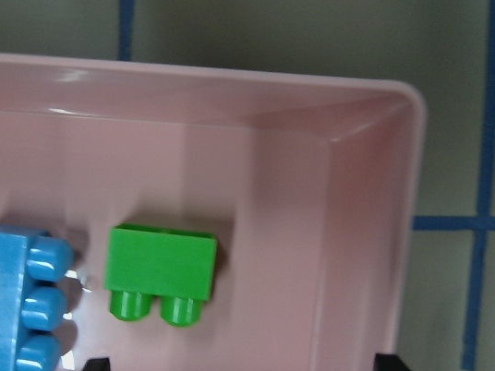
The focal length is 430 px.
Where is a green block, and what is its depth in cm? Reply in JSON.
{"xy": [163, 262], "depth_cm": 25.4}
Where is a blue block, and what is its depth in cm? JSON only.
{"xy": [12, 308], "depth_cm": 25.5}
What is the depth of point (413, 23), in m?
0.28
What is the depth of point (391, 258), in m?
0.20
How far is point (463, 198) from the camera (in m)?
0.29
